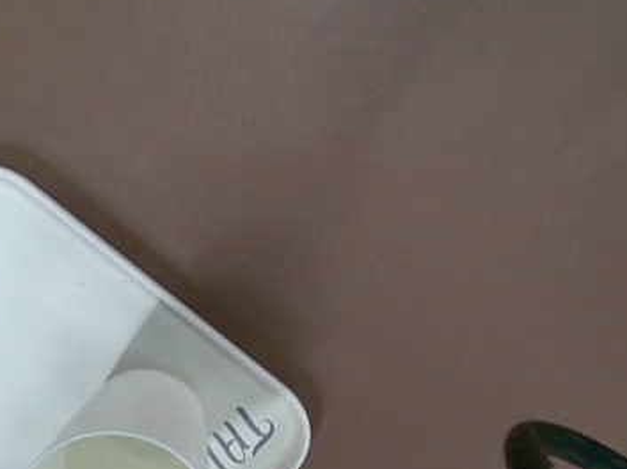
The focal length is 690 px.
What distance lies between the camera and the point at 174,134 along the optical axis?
0.32 meters

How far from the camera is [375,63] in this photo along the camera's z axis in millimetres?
314

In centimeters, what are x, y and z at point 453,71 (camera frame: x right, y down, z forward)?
(6.3, -7.2, 31.7)

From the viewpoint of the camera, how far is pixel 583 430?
1.190ft

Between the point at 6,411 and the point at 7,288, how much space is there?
6.6cm

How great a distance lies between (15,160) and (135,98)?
6.2 cm

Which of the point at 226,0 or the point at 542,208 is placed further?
the point at 542,208

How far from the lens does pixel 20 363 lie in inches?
13.07

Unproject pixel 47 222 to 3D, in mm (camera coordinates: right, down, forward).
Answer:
(-122, -5, 316)

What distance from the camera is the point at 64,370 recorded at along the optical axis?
0.33m

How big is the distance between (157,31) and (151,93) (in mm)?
26

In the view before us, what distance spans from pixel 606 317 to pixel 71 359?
0.886ft

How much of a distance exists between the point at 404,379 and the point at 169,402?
4.70 inches

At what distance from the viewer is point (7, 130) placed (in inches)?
12.19

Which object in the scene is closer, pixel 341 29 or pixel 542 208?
pixel 341 29

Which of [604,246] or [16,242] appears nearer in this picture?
[16,242]

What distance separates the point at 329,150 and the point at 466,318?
109 mm

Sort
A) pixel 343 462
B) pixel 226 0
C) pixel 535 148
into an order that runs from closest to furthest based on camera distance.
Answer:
pixel 226 0 → pixel 535 148 → pixel 343 462

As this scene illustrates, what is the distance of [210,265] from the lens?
33.0 cm

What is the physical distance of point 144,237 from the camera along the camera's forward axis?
0.32 metres

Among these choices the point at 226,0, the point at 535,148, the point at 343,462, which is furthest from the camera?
the point at 343,462

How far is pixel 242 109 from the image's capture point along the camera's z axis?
314 millimetres

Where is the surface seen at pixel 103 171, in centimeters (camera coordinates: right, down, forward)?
(-9.5, -2.8, 31.6)
